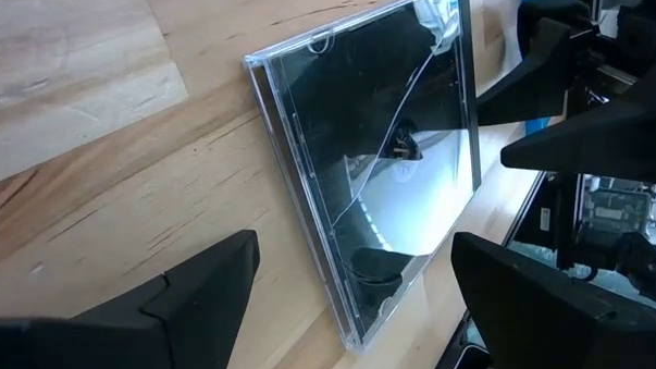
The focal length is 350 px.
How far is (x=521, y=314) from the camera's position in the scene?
75mm

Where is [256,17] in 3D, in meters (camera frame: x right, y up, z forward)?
(-0.020, 0.047, 0.099)

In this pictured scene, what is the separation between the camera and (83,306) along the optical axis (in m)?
0.079

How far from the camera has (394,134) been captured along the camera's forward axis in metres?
0.154

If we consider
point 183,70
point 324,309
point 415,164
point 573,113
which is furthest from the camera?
point 573,113

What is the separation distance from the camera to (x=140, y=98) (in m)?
0.081

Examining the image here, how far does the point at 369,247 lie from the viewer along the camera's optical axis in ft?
0.500

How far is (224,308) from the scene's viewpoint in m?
0.083

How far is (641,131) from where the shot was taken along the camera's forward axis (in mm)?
158

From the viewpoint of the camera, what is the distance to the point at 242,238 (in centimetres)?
9.7

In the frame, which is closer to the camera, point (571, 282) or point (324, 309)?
point (571, 282)

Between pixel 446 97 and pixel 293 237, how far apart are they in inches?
4.42

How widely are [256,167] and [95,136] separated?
0.042 m

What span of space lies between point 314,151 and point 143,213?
0.189 feet

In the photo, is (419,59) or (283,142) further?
(419,59)

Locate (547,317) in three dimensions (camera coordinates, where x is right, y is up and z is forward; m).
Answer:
(0.043, -0.026, 0.068)

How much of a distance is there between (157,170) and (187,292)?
3.4cm

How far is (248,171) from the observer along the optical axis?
10.4 cm

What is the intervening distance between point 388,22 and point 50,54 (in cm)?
11.5

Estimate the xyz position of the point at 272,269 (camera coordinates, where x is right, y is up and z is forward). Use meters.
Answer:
(-0.018, -0.028, 0.116)

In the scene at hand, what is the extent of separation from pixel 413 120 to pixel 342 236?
0.214 ft

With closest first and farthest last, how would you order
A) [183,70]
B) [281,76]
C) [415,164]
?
[183,70] → [281,76] → [415,164]

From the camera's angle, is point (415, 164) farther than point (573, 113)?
No
